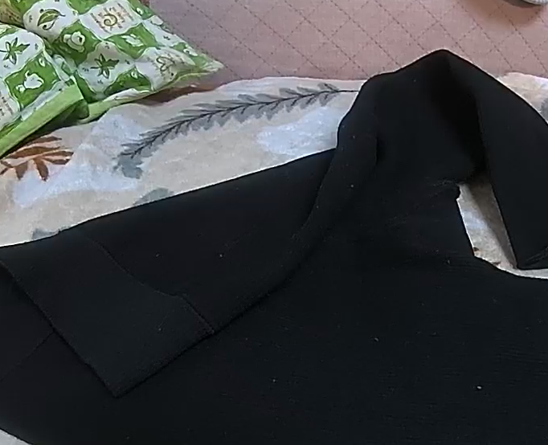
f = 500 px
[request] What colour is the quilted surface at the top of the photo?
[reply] The quilted surface is pink.
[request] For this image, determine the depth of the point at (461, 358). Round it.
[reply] 20 centimeters
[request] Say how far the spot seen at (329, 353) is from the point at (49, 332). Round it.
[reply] 13 centimeters
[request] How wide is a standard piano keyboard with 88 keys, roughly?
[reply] A standard 88-key piano keyboard is roughly 1.2 metres wide.
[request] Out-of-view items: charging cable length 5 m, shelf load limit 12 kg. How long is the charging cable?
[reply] 5 m
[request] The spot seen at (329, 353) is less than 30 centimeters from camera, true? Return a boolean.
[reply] True
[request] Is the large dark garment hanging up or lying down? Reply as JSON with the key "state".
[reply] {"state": "lying down"}
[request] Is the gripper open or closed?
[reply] Can't tell, no gripper visible
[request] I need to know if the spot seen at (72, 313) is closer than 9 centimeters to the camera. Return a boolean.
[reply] False
